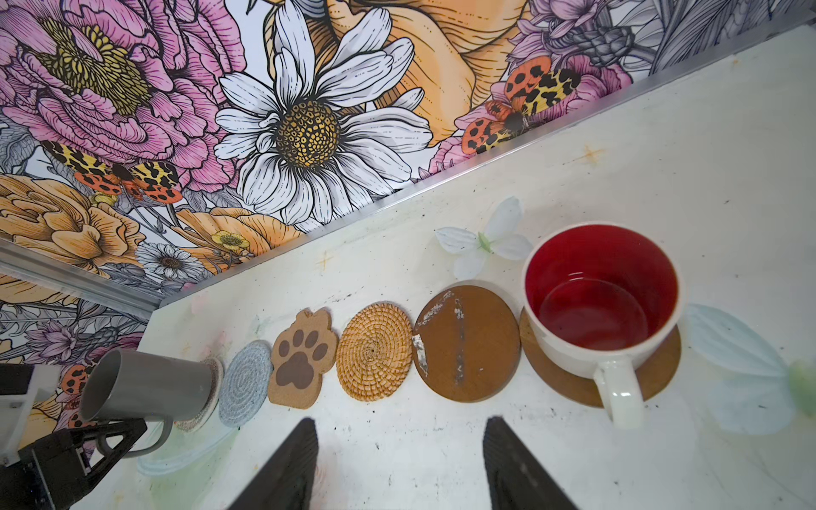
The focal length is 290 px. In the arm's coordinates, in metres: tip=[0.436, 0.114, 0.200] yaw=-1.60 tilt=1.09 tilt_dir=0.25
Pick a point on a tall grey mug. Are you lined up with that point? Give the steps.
Tall grey mug: at (145, 383)
Going straight down, the gripper lands at: (506, 447)
Gap right in the image ≈ -0.413 m
Gap up in the image ≈ 0.074 m
Image right, in the arm's axes = (cos(yaw), sin(yaw)) = (cos(-1.60), sin(-1.60)) = (-0.029, -1.000)
Image up, in the arm's axes = (-sin(yaw), cos(yaw)) = (1.000, -0.029)
Move = gap right * image right + gap up * image up = -0.413 * (-0.029, -1.000) + 0.074 * (1.000, -0.029) = (0.086, 0.411) m
Target = tip + move = (0.436, 0.114) + (0.086, 0.411) = (0.522, 0.525) m
Length of the move = sqrt(0.086^2 + 0.411^2) = 0.420 m
Lined up (within 0.02 m)? 0.420 >= 0.02, so no
